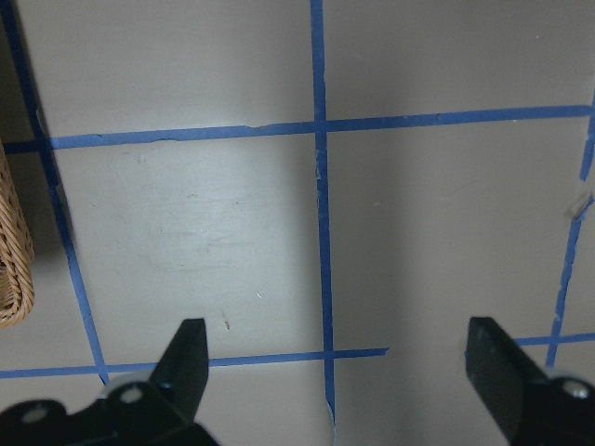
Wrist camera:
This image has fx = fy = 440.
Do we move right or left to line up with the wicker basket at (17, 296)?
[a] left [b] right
a

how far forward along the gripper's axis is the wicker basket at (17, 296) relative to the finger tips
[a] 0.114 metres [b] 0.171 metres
b

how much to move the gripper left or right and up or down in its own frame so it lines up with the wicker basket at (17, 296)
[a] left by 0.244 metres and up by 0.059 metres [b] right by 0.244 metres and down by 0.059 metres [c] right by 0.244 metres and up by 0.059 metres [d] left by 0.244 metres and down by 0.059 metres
d

